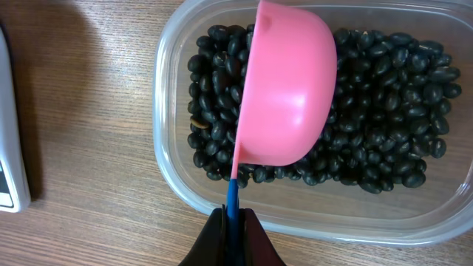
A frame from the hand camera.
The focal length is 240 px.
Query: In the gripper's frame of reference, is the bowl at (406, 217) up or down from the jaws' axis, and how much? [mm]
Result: down 63 mm
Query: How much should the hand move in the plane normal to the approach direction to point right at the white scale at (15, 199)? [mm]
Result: left 209 mm, then down 82 mm
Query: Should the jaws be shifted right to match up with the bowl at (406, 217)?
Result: yes
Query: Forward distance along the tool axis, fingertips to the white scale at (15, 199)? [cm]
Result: 11 cm
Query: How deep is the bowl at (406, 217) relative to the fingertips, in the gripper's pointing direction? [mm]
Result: 67 mm
